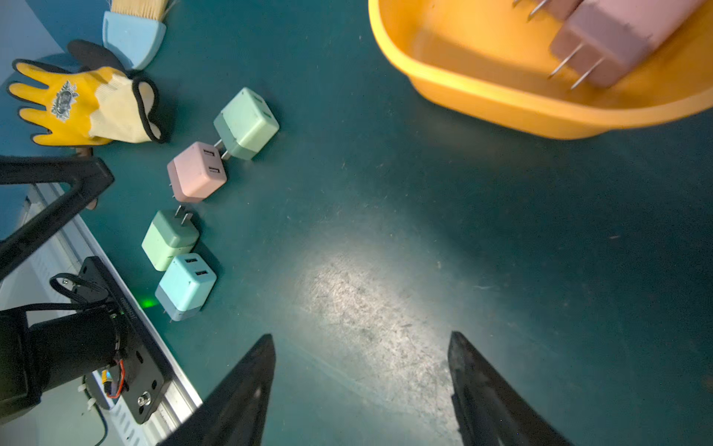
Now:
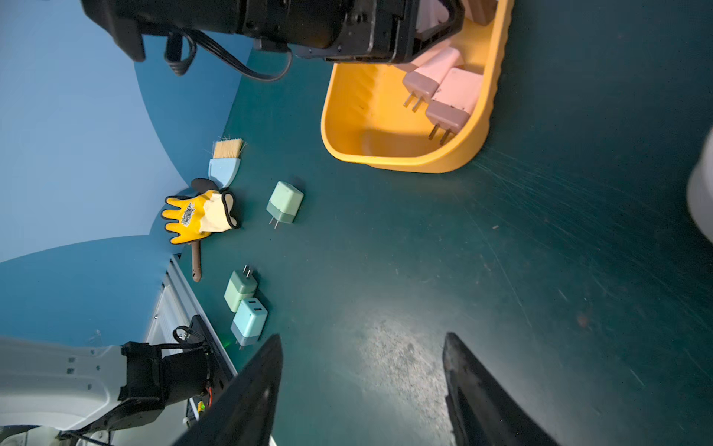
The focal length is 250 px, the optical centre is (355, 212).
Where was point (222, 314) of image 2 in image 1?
[139, 266]
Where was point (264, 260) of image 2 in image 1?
[210, 201]
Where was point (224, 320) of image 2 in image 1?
[143, 274]
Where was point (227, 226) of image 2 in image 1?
[144, 137]
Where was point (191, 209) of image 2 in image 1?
[70, 92]
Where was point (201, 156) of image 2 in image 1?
[87, 2]
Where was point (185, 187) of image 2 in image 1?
[55, 51]
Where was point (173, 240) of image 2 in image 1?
[37, 138]
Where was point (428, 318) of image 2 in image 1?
[479, 336]
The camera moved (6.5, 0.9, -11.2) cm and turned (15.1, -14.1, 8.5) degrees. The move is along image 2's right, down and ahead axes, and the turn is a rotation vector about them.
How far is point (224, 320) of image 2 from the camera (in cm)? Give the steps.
In image 1: (143, 274)
Lens distortion: small, but non-square pixels can throw off triangulation
Depth by eye: about 42.5 cm
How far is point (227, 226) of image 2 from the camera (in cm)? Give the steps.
In image 1: (144, 137)
Lens distortion: small
With the camera's turn undone = (144, 137) rotated by (-15.1, 14.1, -8.5) degrees = (234, 233)
Disparity in x = 234 - 227 = 7 px, too small to triangulate
Depth by eye: about 44.4 cm
